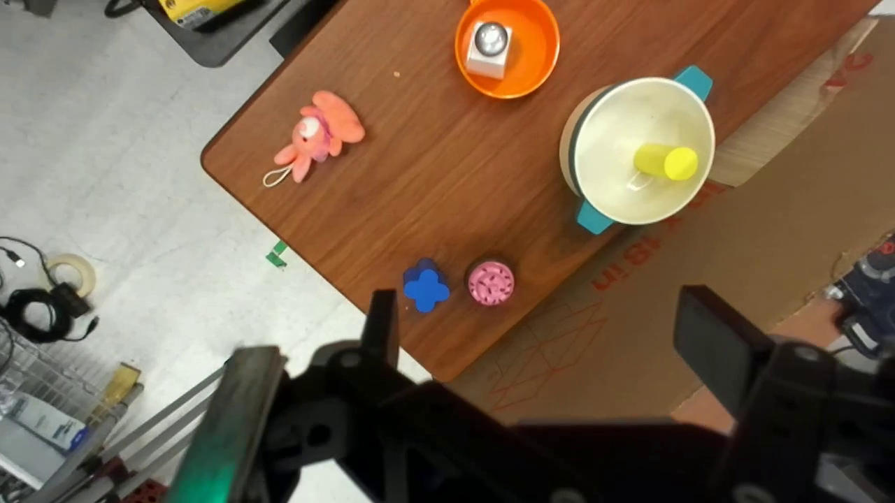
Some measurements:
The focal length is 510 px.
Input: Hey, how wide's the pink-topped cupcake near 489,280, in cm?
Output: 4.4 centimeters.
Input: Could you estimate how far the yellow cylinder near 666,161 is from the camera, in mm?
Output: 440 millimeters.
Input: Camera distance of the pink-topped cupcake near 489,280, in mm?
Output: 477 millimeters.
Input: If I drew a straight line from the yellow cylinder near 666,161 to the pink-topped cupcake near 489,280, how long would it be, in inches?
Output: 7.3 inches.
